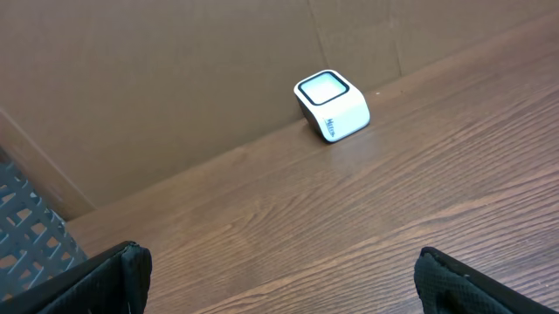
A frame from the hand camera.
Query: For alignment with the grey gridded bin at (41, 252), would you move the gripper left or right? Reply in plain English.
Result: With the gripper as reference, the grey gridded bin sits to the left.
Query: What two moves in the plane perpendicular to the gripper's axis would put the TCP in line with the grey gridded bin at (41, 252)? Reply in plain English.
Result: The in-plane displacement from the gripper axis to the grey gridded bin at (41, 252) amounts to 23.8 centimetres left and 13.5 centimetres down.
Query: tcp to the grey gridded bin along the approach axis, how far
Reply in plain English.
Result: The forward distance from the fingertips along the gripper's axis to the grey gridded bin is 13.8 centimetres.
